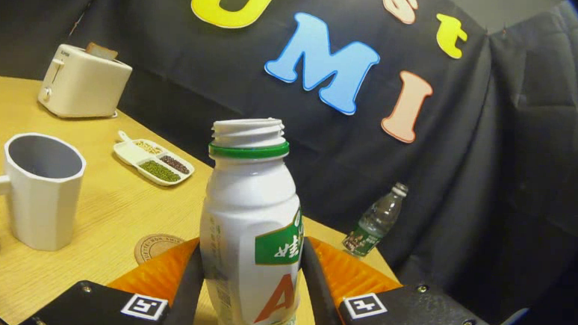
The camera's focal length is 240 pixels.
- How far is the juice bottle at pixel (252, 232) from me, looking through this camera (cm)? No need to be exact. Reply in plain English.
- The juice bottle at pixel (252, 232) sits 10 centimeters from the camera.
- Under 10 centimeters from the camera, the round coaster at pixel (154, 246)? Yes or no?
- no
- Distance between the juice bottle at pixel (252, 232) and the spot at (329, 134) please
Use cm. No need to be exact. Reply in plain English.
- A straight line from the juice bottle at pixel (252, 232) to the spot at (329, 134) would be 74 centimeters long.
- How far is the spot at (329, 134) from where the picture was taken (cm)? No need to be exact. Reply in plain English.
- The distance between the lens and the spot at (329, 134) is 82 centimeters.
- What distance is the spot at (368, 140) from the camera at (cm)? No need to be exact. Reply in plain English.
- The distance from the camera to the spot at (368, 140) is 83 centimeters.
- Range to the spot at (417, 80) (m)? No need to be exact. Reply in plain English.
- In camera coordinates, the spot at (417, 80) has a depth of 0.80 meters.
